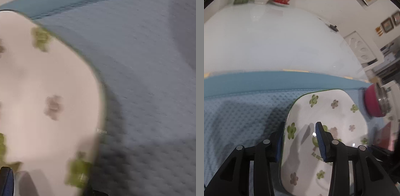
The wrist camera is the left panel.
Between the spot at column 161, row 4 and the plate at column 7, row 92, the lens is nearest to the plate at column 7, row 92.
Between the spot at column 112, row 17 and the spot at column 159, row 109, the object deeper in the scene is the spot at column 112, row 17.
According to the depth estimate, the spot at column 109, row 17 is 15.8cm from the camera.
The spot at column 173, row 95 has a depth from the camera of 12.7cm.
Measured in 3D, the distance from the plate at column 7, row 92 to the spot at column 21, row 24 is 4.6cm.
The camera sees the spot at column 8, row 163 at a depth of 11.8cm.
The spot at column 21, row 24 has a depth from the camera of 13.3cm.
